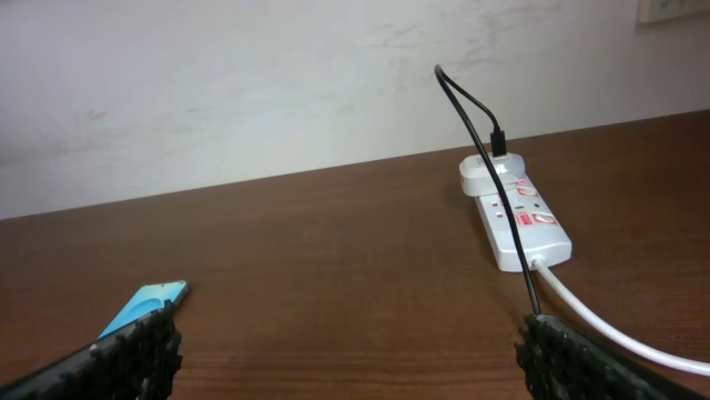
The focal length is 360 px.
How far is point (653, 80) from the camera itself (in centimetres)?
51.2

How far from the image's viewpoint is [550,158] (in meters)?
0.499

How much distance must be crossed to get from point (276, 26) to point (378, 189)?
0.951ft

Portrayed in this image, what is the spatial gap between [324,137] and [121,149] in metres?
0.390

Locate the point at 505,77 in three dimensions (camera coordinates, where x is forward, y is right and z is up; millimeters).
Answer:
(536, 229, 182)

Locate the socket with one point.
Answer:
[518, 218]

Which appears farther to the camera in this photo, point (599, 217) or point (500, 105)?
point (500, 105)

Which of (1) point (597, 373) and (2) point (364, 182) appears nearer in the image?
(1) point (597, 373)

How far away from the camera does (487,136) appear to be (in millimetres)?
584

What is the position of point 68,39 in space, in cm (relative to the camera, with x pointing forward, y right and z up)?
(58.2, -46.3, 26.0)

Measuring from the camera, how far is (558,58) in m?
0.513

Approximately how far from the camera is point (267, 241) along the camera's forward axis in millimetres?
473

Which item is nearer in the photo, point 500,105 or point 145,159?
point 500,105

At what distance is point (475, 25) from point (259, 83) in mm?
340

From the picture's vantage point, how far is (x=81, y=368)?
0.062m

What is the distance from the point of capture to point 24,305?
47.1 cm

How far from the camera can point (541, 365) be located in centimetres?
8.6

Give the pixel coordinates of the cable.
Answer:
(487, 162)

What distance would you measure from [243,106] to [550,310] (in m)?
0.528
